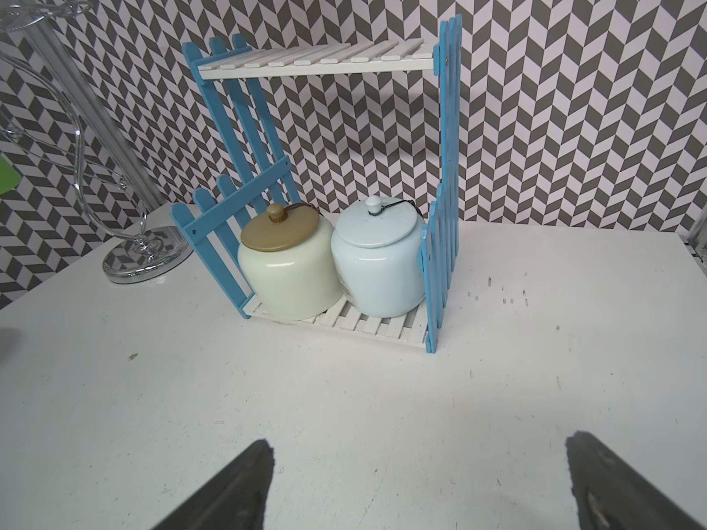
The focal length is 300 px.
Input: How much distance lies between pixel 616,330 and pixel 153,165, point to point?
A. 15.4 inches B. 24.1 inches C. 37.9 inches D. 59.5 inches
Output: C
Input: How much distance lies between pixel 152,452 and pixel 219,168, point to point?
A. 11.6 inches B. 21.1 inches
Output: B
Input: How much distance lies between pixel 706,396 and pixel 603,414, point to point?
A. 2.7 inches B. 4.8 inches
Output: B
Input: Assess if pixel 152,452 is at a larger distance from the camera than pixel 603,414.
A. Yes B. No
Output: A
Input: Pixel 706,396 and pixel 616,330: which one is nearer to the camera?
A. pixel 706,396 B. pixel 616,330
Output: A
